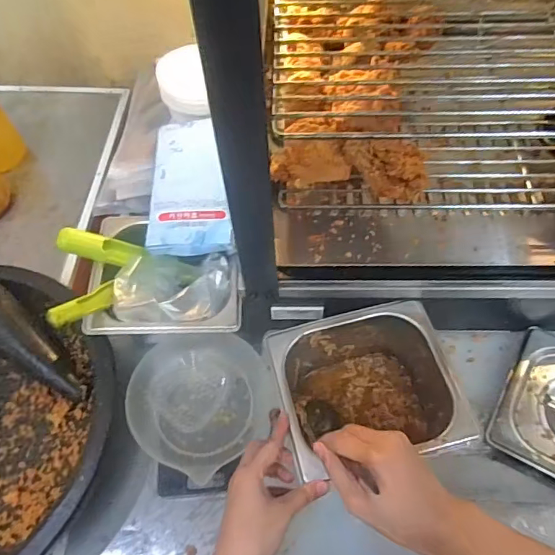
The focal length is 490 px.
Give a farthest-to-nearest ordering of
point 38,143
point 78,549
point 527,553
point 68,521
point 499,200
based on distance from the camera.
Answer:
point 38,143 → point 499,200 → point 78,549 → point 68,521 → point 527,553

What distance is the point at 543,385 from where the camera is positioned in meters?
0.55

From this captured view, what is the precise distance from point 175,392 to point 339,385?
7.55 inches

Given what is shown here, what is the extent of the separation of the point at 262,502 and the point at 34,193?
596 millimetres

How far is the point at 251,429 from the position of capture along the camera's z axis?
543 millimetres

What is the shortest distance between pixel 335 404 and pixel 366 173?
0.849ft

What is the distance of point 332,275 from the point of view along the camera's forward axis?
532 millimetres

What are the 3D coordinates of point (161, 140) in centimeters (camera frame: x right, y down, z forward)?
(-15.2, -17.8, 63.4)

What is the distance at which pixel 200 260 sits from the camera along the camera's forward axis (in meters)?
0.63

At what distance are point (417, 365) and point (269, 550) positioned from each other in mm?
249

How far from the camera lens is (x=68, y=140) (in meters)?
0.79

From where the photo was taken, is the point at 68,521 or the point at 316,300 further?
the point at 316,300

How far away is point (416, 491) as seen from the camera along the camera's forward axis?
0.34 m

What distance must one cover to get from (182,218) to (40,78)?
58.5 cm

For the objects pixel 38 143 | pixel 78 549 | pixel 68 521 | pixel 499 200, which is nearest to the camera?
pixel 68 521

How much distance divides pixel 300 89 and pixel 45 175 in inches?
17.96

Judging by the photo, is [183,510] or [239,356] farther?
[239,356]

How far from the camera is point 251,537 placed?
38.0cm

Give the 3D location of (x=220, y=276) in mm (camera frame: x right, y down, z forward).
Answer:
(-69, -1, 582)

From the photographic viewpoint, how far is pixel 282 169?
0.50m

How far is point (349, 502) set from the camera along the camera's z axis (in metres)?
0.35

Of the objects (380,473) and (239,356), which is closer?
(380,473)

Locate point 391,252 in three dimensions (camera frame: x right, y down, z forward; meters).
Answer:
(0.126, -0.028, 0.540)
